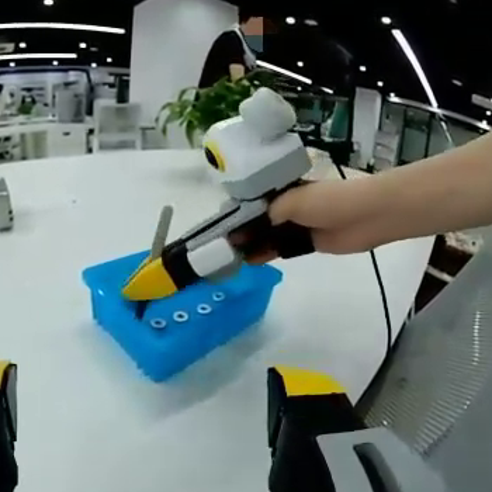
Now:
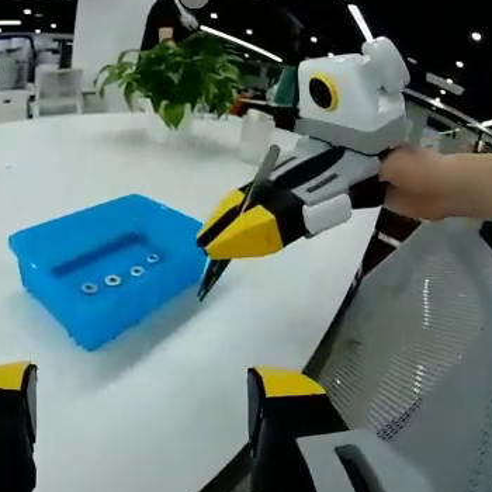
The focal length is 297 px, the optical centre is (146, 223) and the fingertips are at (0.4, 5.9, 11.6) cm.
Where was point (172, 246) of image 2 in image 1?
[236, 285]
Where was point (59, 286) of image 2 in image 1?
[129, 320]
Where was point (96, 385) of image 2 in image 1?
[161, 414]
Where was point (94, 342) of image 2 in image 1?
[162, 374]
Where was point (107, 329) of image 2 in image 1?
[175, 362]
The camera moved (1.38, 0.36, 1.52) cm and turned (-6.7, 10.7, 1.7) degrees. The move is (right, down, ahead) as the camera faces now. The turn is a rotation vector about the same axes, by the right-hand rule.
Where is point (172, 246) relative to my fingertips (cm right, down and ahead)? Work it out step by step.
Match in image 1: (236, 285)
Lens distortion: small
Without the rotation = (236, 285) rotated by (6.7, -10.7, -1.7) degrees = (178, 246)
Shift in x = 178 - 172 = 6 px, too small to triangulate
Depth ≈ 32.7 cm
Right of the camera = (x - centre x) × depth / focal length = (172 - 146) × 32.7 / 297 = 2.9 cm
Down from the camera = (y - centre y) × depth / focal length = (246 - 223) × 32.7 / 297 = 2.5 cm
Offset = (right, down, depth) - fingertips = (2.9, 2.5, 32.7) - (0.4, 5.9, 11.6) = (2.5, -3.4, 21.1) cm
Would closing now pinch that exact spot? no
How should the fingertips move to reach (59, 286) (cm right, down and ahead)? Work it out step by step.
Match in image 1: (129, 320)
Lens distortion: too large to triangulate
Depth ≈ 20.0 cm
Right of the camera ≈ -6.1 cm
Down from the camera ≈ 4.4 cm
Offset = (right, down, depth) - fingertips = (-6.1, 4.4, 20.0) - (0.4, 5.9, 11.6) = (-6.5, -1.5, 8.4) cm
Would closing now pinch that exact spot? no
